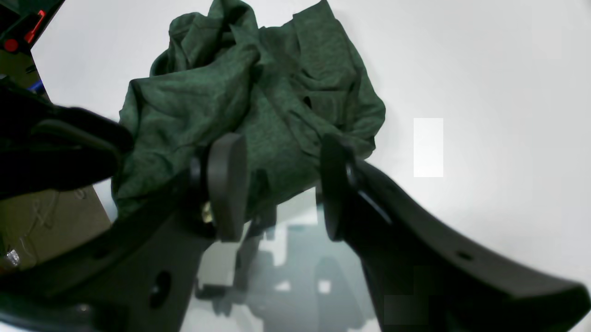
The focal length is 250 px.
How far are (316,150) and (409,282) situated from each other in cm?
11.6

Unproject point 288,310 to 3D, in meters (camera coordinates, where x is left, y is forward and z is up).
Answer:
(0.005, 0.187, -0.107)

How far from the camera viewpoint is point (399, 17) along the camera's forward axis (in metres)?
0.197

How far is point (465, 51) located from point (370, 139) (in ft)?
0.300

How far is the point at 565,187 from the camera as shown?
0.494ft

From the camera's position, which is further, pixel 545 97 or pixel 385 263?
pixel 545 97

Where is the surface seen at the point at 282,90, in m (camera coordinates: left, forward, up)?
(0.009, 0.176, 0.053)

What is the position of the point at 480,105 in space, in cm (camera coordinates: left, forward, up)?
(-12.6, 17.1, 4.1)

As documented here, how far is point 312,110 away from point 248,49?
6.3cm

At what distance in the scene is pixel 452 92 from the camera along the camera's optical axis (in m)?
0.177

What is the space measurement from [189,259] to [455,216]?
0.162m

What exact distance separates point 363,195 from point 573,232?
6.41 inches

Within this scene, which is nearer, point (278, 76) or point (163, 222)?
point (163, 222)

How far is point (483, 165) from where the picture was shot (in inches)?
6.50

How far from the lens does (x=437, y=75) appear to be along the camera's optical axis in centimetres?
18.2

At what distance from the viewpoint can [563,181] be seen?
151 mm

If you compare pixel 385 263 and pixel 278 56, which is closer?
pixel 385 263

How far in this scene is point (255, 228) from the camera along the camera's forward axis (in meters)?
0.204

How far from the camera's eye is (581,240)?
0.145 m

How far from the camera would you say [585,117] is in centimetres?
15.2

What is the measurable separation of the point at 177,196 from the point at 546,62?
23.2 centimetres
